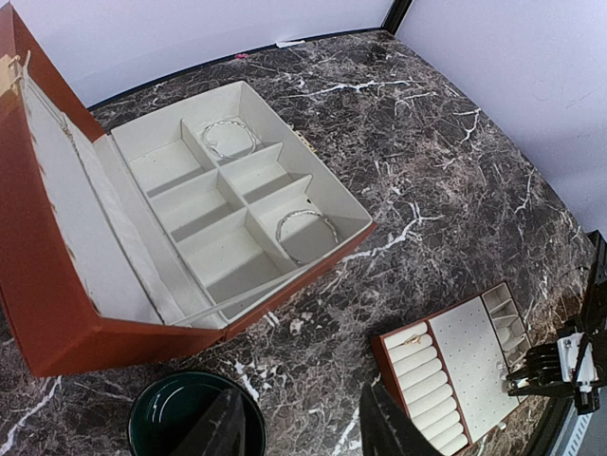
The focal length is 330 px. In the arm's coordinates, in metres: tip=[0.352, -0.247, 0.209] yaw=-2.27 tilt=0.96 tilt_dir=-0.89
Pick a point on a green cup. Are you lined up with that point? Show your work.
Green cup: at (174, 403)
Spot straight below the gripper: (257, 401)
Offset right in the image: about -0.055 m
Offset up in the image: about -0.006 m
Image right, in the arm's axes = (cos(yaw), sin(yaw)) = (cos(-2.27), sin(-2.27)) = (-0.644, -0.765)
Image up, in the arm's axes = (-sin(yaw), cos(yaw)) = (0.765, -0.644)
Move = offset right * image right + offset up * image up = -0.055 * (-0.644, -0.765) + (-0.006) * (0.765, -0.644) = (0.031, 0.046) m
Target = tip + move = (0.352, -0.247) + (0.031, 0.046) = (0.383, -0.201) m
Distance to move = sqrt(0.031^2 + 0.046^2) = 0.055 m
Lined up (within 0.02 m)? 0.055 >= 0.02, so no
